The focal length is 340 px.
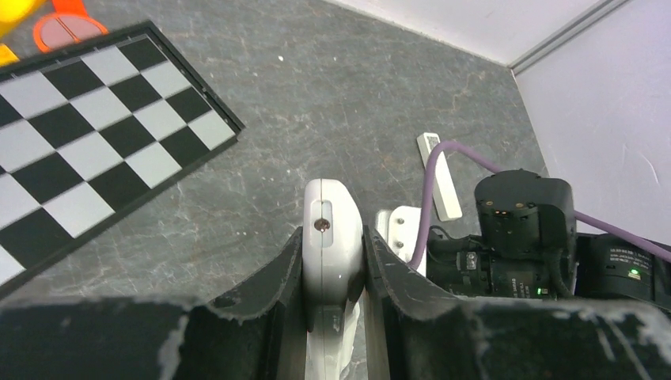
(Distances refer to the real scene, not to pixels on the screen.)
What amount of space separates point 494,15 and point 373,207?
536 mm

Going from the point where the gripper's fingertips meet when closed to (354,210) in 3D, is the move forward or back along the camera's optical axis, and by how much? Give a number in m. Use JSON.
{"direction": "back", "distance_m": 0.030}

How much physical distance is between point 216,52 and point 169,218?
230 millimetres

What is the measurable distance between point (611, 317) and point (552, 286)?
0.986ft

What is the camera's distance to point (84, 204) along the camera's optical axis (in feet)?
0.94

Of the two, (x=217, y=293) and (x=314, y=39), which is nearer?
(x=217, y=293)

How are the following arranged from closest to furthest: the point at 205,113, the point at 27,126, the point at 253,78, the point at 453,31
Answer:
the point at 27,126, the point at 205,113, the point at 253,78, the point at 453,31

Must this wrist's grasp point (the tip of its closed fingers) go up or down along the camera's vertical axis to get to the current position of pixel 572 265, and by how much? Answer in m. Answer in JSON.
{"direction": "down", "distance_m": 0.043}

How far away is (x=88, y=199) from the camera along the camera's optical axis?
0.29m

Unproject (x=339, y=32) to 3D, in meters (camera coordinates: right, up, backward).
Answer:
(-0.003, 0.269, -0.580)

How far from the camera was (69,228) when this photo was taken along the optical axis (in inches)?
10.91

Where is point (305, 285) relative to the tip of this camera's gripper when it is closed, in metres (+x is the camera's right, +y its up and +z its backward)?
(-0.009, -0.011, 0.042)

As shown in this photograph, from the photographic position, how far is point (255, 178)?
1.361 feet

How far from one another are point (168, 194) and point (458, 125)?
0.53 meters

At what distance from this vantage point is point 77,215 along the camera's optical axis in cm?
28.2

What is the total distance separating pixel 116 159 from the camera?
31.2cm

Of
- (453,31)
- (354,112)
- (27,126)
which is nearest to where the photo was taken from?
(27,126)

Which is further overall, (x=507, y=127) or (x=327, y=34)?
(x=507, y=127)

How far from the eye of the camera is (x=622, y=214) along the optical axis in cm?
69.0

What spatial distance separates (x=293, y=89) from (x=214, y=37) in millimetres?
123

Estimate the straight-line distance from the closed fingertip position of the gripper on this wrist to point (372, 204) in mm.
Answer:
345

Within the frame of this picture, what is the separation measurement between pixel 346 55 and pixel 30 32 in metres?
0.40

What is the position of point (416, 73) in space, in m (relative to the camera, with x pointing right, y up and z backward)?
(0.144, 0.225, -0.651)

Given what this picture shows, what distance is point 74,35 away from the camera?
1.099 ft

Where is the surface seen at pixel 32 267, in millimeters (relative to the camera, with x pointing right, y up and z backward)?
(-237, -59, -260)

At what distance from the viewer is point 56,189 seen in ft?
0.92

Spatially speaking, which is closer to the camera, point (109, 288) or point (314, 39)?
point (109, 288)
